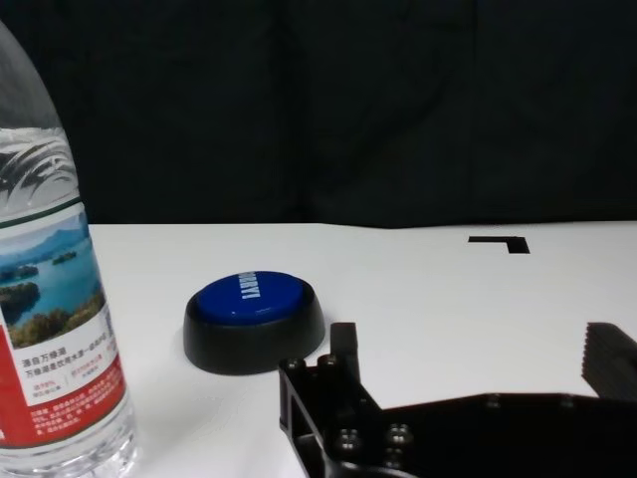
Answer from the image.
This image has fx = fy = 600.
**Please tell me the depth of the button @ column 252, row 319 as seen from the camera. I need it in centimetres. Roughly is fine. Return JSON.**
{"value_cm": 34}

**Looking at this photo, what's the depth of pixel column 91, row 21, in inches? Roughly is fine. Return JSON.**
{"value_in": 22}

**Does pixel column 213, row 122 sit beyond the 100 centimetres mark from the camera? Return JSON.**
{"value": false}

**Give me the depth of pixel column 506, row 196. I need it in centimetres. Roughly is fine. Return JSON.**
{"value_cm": 54}

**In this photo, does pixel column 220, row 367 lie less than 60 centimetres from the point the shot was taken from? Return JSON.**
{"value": true}

